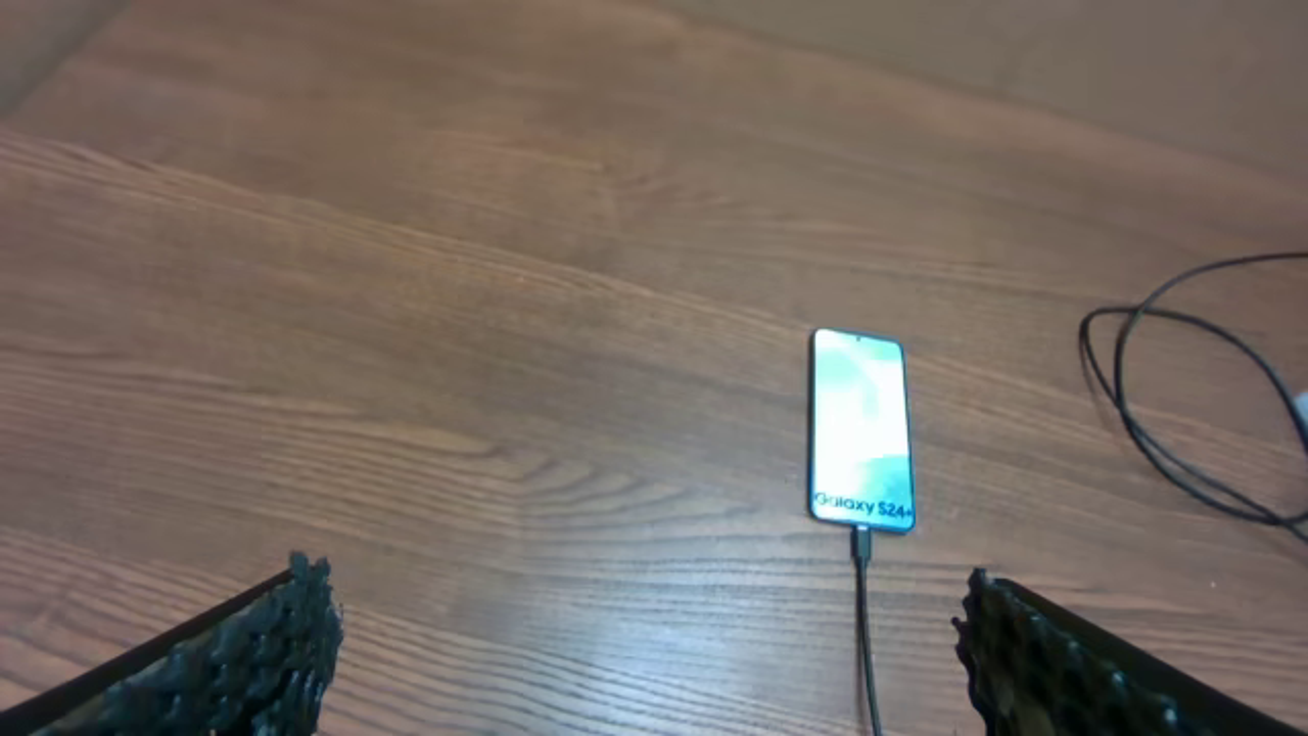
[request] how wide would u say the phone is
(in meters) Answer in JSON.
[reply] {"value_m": 0.076}
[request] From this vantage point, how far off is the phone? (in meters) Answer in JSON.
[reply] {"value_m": 0.482}
